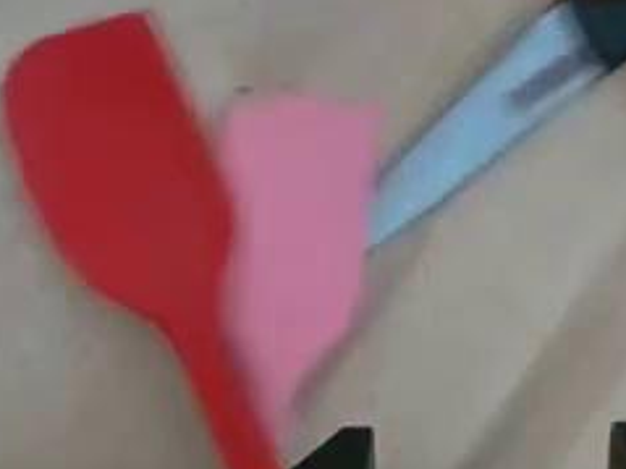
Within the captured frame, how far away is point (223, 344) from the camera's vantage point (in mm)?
188

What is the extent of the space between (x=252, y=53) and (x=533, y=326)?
0.332 ft

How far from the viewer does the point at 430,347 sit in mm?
216

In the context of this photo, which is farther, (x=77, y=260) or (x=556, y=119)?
(x=556, y=119)

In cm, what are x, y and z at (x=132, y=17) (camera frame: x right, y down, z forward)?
(-3.9, -4.7, 19.7)

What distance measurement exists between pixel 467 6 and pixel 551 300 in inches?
3.18

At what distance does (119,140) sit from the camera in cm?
18.9

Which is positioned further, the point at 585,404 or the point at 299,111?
the point at 585,404

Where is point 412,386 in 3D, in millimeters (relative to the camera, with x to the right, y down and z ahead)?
(26, 39, 215)

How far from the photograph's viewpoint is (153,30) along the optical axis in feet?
0.648

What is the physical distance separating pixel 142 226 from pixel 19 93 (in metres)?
0.038

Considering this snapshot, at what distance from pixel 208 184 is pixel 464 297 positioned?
0.239 feet

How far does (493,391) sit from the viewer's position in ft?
0.726

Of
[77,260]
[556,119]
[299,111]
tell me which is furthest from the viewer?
[556,119]

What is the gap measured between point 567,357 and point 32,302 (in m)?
0.137

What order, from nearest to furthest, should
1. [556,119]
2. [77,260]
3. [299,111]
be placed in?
1. [77,260]
2. [299,111]
3. [556,119]

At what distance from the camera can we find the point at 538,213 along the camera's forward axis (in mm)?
226

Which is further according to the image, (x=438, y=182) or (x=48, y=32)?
(x=438, y=182)

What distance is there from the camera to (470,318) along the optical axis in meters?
0.220

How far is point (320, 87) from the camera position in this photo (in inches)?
8.25

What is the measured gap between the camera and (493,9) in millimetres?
224

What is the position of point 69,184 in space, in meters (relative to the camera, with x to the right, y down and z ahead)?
(-0.050, -0.010, 0.186)

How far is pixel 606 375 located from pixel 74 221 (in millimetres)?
147
